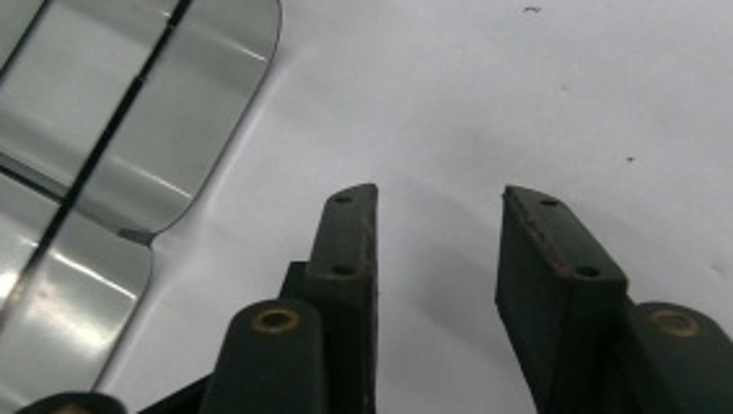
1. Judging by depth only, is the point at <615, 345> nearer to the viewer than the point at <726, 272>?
Yes
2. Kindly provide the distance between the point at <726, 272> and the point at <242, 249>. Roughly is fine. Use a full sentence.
The vector from the point at <726, 272> to the point at <242, 249> has a length of 4 inches.
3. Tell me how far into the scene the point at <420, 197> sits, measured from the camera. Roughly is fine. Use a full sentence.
In this image, the depth of the point at <420, 197> is roughly 5 inches.
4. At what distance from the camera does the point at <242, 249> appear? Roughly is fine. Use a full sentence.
The camera sees the point at <242, 249> at a depth of 5 inches.
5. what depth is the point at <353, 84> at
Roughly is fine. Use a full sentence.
Relative to the camera, the point at <353, 84> sits at a depth of 5 inches.
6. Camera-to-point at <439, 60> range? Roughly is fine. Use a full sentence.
From where the picture was taken, the point at <439, 60> is about 5 inches away.
